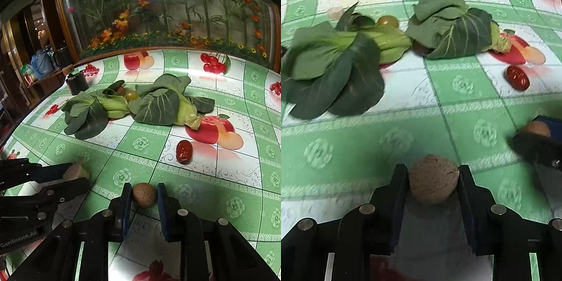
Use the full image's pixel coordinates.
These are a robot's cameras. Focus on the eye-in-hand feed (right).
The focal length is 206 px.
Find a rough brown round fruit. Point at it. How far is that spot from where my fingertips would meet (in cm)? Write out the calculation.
Where the fingertips would meet: pixel (431, 176), depth: about 13.1 cm
Rough brown round fruit: pixel (433, 179), depth: about 11.1 cm
Ahead = object depth - fingertip depth = 11.1 - 13.1 = -2.0 cm
Right of the fingertips: about 0.1 cm
Down from the fingertips: about -0.4 cm
Distance = sqrt(ahead^2 + right^2 + down^2) = sqrt((-2.0)^2 + 0.1^2 + (-0.4)^2) = 2.0 cm
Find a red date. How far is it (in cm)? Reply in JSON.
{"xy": [518, 77], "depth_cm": 18.2}
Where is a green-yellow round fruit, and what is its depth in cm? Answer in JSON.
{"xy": [387, 21], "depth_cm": 19.9}
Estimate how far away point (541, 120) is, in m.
0.146
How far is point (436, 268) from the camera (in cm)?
10.0
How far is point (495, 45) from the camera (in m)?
0.204
